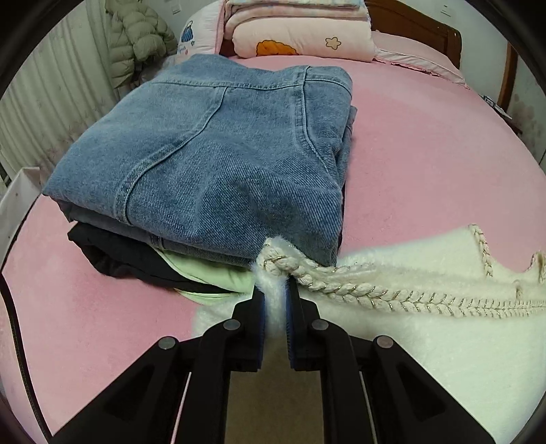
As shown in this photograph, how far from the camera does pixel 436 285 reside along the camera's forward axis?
0.357ft

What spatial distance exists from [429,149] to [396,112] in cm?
12.6

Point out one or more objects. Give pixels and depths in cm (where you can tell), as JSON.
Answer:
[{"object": "pale puffer jacket", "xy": [136, 38]}, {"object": "fluffy cream sweater", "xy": [426, 342], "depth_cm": 9.1}, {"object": "black garment", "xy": [119, 253], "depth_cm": 14.5}, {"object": "wooden headboard", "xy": [426, 31]}]

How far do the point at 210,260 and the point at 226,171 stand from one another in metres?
0.06

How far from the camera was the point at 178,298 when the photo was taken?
15.4cm

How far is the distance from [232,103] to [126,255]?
0.17m

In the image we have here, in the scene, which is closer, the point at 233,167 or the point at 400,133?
the point at 233,167

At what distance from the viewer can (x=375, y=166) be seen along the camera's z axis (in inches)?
8.44

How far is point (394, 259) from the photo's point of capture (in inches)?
4.85

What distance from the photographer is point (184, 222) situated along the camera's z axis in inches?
4.07

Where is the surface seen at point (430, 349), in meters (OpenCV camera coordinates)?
(0.101, 0.075, 0.088)

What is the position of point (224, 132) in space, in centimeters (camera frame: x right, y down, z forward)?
(-3.3, -7.2, 13.9)

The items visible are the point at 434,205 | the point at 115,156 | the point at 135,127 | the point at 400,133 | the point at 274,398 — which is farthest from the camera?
the point at 400,133

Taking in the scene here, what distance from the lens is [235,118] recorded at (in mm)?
156

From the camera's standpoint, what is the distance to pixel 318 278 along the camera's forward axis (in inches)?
4.30

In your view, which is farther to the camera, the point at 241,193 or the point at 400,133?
the point at 400,133

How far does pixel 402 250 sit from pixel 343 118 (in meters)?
0.11

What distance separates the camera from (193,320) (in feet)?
0.46
